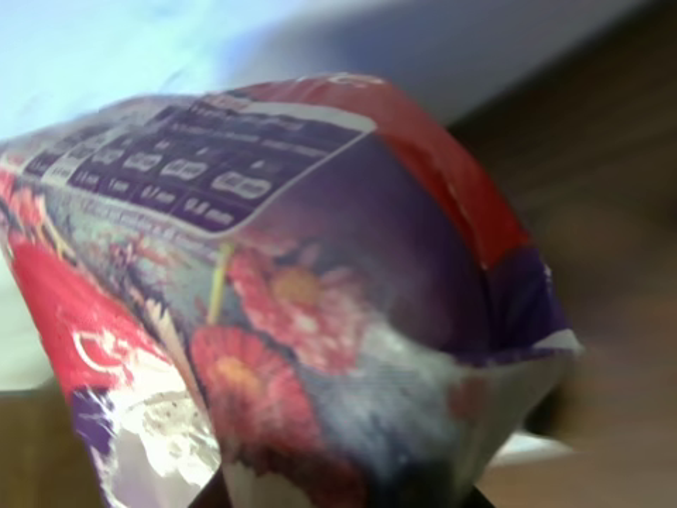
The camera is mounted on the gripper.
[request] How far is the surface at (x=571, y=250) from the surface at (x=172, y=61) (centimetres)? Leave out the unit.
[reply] 18.4
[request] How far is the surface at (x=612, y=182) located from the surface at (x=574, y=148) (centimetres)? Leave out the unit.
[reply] 2.4
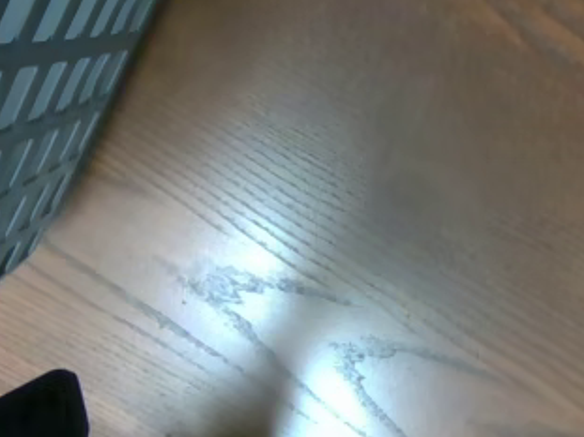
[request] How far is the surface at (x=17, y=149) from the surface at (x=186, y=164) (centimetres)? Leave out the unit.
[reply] 12.4
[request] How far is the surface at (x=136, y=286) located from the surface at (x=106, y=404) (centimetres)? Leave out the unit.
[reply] 9.0
